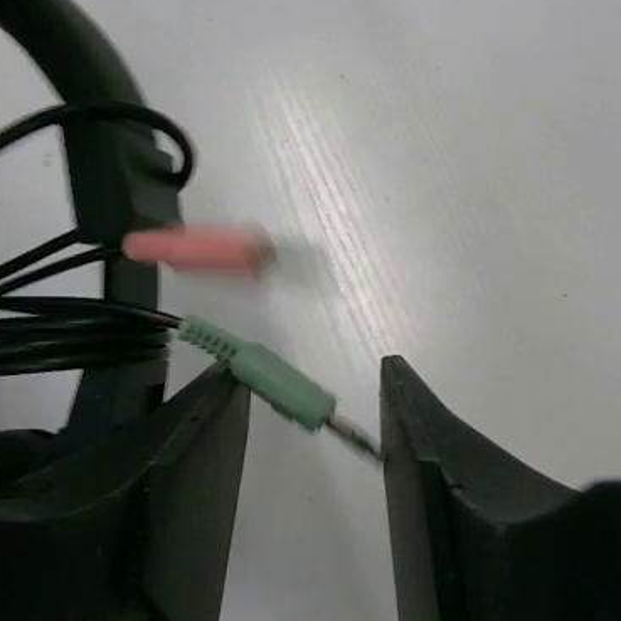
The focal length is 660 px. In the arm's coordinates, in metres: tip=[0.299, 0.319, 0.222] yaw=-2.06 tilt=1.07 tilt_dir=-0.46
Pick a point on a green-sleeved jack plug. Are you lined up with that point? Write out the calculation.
Green-sleeved jack plug: pixel (273, 379)
Where the gripper would land if lowered straight down: (349, 397)
Offset right in the image ≈ -0.006 m
Offset up in the image ≈ -0.004 m
Image right, in the arm's axes = (cos(yaw), sin(yaw)) = (cos(-2.06), sin(-2.06)) = (-0.470, -0.883)
Image up, in the arm's axes = (-sin(yaw), cos(yaw)) = (0.883, -0.470)
Move = offset right × image right + offset up × image up = -0.006 × (-0.470, -0.883) + (-0.004) × (0.883, -0.470) = (-0.001, 0.007) m
Goal = tip + move = (0.299, 0.319) + (-0.001, 0.007) = (0.298, 0.326) m
Length of the move = √((-0.001)² + 0.007²) = 0.007 m
Lined up (within 0.02 m)? 0.007 < 0.02, so yes
